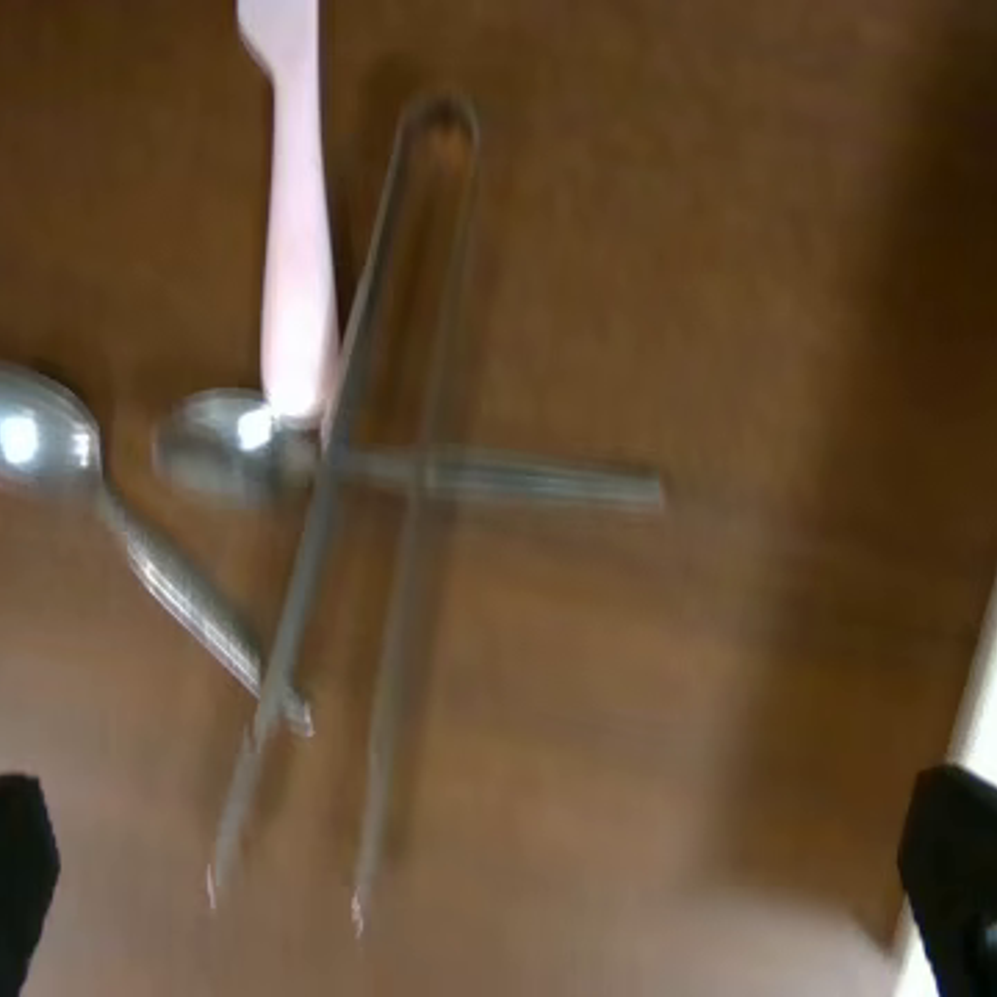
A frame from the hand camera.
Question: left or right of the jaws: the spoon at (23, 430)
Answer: left

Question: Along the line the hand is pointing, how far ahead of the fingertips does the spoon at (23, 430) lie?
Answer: 14.8 cm

